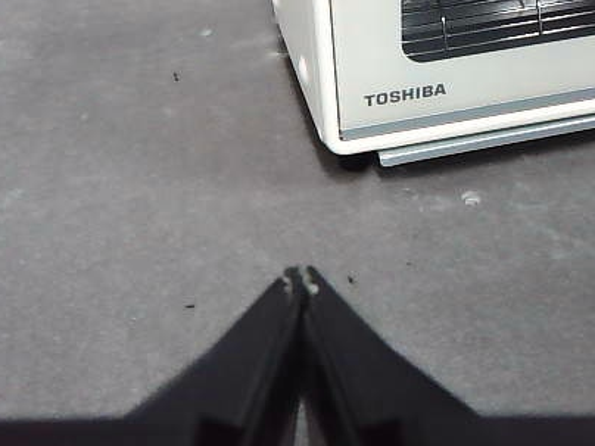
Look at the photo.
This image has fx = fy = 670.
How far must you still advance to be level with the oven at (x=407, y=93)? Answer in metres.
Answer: 0.217
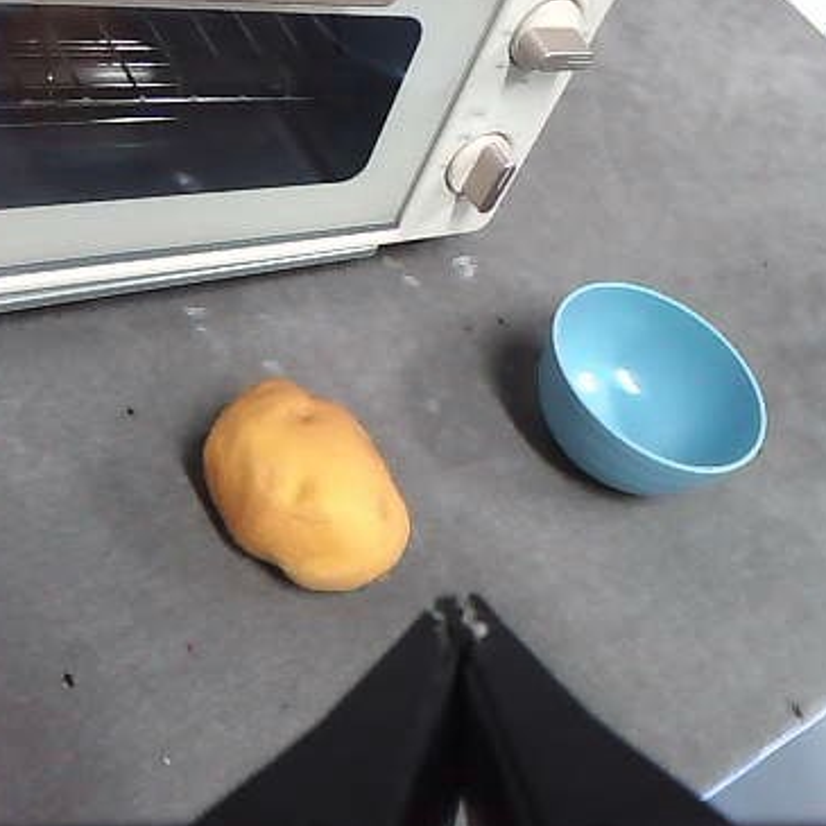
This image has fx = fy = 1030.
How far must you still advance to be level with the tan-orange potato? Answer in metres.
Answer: 0.256
